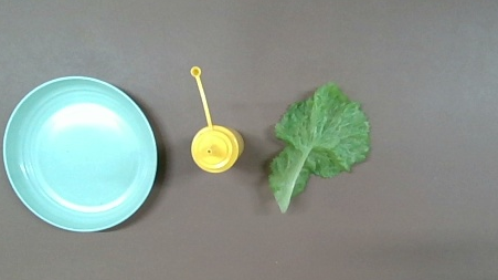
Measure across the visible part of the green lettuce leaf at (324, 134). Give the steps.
True span ≈ 14.1 cm
Opposite edges: (271, 169), (362, 111)
Apparent span = sqrt((362 - 271)^2 + (169 - 111)^2) = 108 px
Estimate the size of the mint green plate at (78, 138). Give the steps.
True span ≈ 19.7 cm
Opposite edges: (80, 76), (80, 230)
Apparent span = 230 - 76 = 154 px
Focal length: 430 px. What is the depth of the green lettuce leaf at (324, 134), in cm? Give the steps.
Depth = focal length * true span / apparent span = 430 * 14.1 / 108 = 56.1 cm
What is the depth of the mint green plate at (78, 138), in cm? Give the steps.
Depth = focal length * true span / apparent span = 430 * 19.7 / 154 = 55.0 cm
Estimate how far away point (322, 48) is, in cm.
55.1
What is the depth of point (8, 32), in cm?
55.0
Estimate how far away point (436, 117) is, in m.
0.563
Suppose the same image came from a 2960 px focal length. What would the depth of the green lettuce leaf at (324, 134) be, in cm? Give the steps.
Depth = focal length * true span / apparent span = 2960 * 14.1 / 108 = 386.4 cm
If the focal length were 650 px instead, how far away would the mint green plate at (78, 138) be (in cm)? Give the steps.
Depth = focal length * true span / apparent span = 650 * 19.7 / 154 = 83.1 cm
